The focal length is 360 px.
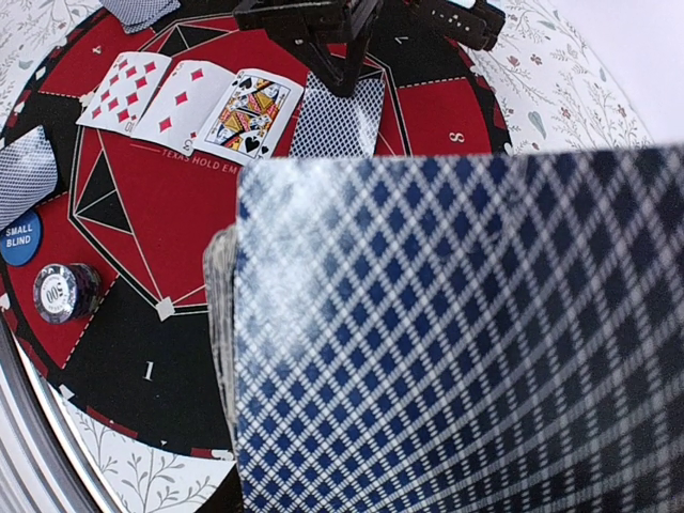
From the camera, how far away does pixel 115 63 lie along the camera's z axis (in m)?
0.257

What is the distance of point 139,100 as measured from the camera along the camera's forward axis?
9.90 inches

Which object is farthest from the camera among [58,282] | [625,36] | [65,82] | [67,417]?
[625,36]

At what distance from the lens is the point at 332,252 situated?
0.140 feet

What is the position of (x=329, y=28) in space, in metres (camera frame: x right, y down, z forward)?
(-0.007, -0.115, 0.161)

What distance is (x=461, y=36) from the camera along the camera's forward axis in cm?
16.7

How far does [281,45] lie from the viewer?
20.7cm

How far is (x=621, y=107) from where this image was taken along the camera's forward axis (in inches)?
14.00

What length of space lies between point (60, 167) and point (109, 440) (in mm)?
219

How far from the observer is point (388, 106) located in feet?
0.941

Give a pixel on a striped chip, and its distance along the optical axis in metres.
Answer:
(61, 291), 0.188 metres

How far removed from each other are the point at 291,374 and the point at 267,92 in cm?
26.7

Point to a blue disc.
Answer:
(18, 238)

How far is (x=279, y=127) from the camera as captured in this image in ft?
0.872

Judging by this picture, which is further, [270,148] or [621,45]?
[621,45]

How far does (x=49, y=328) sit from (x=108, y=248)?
0.264 feet

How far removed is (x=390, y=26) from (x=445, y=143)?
139 millimetres

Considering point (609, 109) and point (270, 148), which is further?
point (609, 109)

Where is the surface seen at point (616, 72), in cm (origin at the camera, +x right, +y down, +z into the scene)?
(37.4, -25.1, 36.0)
